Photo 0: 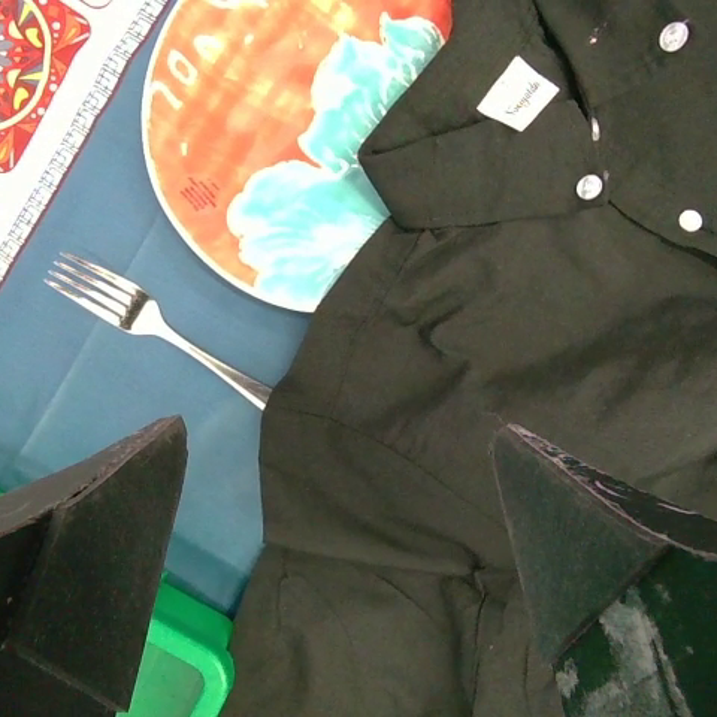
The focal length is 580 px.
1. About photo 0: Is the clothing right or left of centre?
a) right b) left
a
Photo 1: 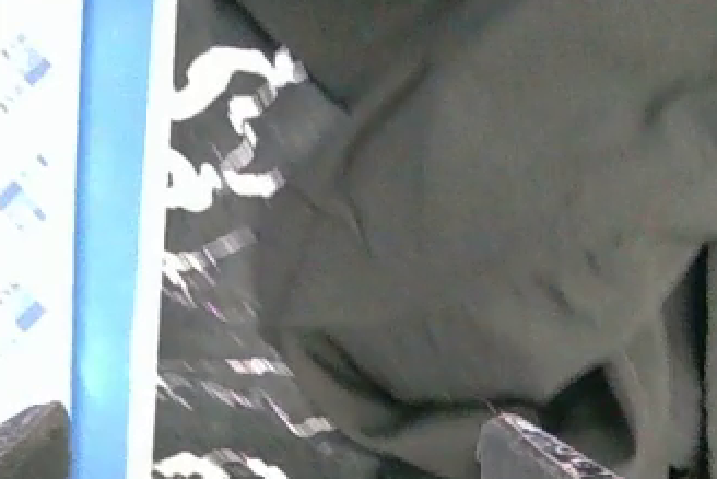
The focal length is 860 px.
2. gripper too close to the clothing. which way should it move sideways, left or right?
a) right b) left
b
